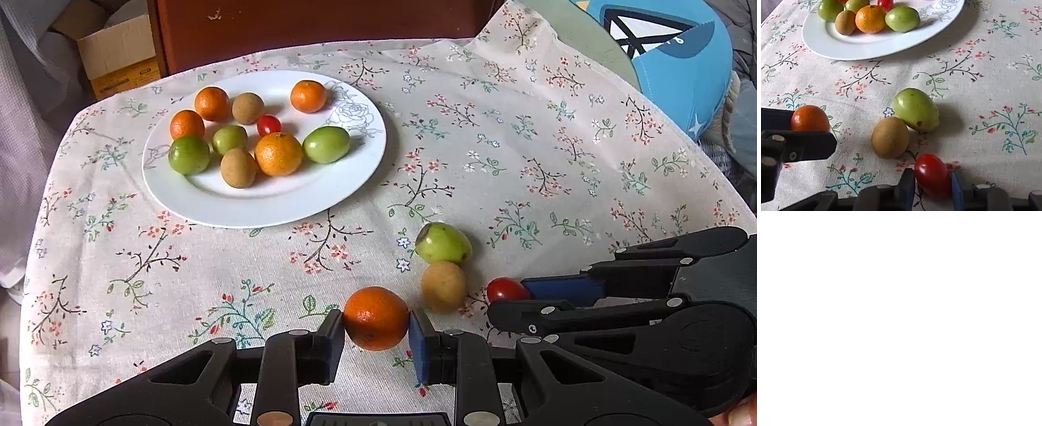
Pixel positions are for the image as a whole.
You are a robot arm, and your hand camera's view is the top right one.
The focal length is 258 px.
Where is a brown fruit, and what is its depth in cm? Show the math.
Location: (889, 137)
Endpoints: (890, 116), (890, 159)
Apparent size = 159 - 116 = 43 px
Physical size ≈ 3.0 cm
Distance from the camera = focal length · physical size / apparent size = 258 · 3.0 / 43 = 18.0 cm
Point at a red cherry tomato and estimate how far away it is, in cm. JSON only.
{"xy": [931, 174], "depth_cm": 14.4}
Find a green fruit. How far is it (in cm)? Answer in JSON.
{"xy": [917, 110], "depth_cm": 18.6}
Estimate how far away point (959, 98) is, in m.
0.217
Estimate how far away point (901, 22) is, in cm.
25.2
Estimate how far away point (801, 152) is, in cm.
13.8
